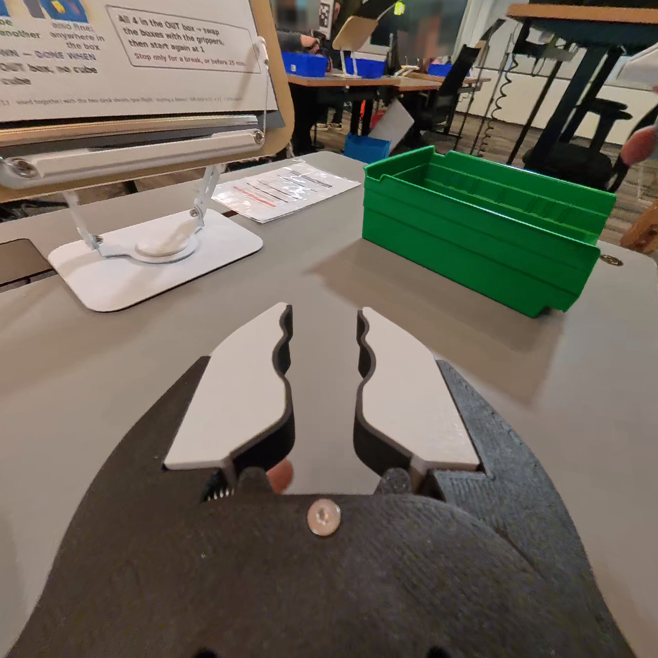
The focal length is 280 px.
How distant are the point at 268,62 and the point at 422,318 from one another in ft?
1.054

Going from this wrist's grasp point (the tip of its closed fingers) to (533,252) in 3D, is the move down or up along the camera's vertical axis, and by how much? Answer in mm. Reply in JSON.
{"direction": "up", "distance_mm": 73}

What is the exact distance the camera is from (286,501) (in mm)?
52

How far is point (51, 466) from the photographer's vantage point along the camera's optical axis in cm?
18.8

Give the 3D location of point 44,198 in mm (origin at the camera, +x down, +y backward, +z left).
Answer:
(-742, -1575, 1624)

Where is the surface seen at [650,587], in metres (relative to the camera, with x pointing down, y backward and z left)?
(0.159, -0.169, -0.197)

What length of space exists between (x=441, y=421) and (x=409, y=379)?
0.016 m

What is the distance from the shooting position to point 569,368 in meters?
0.289

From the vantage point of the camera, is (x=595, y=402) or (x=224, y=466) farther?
(x=595, y=402)

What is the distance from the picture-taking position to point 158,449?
65 mm

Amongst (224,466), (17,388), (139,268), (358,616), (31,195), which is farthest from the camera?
(139,268)

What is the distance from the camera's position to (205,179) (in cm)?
35.1

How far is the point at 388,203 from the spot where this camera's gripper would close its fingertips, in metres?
0.295

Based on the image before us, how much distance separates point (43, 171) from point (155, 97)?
4.10 inches

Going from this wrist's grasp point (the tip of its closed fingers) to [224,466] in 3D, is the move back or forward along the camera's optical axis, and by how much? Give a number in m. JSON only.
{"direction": "back", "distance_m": 0.082}

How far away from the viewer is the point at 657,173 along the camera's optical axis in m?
3.278

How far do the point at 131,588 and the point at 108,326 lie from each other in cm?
30.5

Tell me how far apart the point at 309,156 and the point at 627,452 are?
0.805m

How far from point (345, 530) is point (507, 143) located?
5845 mm

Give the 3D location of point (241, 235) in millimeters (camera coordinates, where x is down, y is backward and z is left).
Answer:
(-140, -413, 132)

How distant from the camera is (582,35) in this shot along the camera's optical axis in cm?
109.6

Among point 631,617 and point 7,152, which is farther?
point 7,152

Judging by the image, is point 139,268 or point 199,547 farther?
point 139,268

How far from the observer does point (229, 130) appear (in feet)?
0.895

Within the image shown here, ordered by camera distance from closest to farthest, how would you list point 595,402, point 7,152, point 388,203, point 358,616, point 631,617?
point 358,616 → point 631,617 → point 7,152 → point 595,402 → point 388,203

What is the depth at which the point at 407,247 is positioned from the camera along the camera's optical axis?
0.400m

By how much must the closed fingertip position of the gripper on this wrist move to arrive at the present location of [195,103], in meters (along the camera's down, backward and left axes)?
(-0.192, -0.103, 0.118)
